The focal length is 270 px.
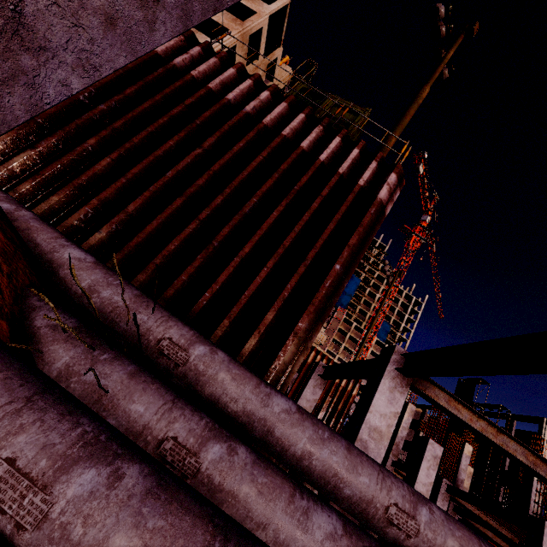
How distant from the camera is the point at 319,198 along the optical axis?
18.1ft

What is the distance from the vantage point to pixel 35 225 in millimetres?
3613

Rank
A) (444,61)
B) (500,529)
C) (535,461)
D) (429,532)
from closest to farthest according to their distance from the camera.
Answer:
(429,532) < (535,461) < (444,61) < (500,529)

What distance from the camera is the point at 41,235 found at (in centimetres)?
355

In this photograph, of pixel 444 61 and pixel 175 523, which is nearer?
pixel 175 523

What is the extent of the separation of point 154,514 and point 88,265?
9.86 feet

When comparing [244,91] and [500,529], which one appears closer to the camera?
[244,91]

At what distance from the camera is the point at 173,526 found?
1.57 metres

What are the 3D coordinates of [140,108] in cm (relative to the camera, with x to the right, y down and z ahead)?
(-268, -333, 551)

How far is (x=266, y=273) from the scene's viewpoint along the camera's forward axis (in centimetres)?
470

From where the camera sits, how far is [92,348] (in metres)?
2.65

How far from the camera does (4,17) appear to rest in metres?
1.14

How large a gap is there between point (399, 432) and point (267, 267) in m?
21.2

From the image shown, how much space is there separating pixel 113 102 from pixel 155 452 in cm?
621

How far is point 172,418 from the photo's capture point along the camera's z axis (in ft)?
8.49

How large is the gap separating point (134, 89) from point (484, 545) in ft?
30.3

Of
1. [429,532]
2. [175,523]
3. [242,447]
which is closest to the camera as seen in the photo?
[175,523]

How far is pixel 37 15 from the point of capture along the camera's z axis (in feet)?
4.02

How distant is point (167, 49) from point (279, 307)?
258 inches

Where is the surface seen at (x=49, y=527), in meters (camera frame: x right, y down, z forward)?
(-1.16, 1.32, 1.42)

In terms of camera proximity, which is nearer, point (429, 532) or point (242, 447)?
point (242, 447)

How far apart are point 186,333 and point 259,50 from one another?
31934 millimetres

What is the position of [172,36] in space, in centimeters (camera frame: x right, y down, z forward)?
(-69, -162, 187)
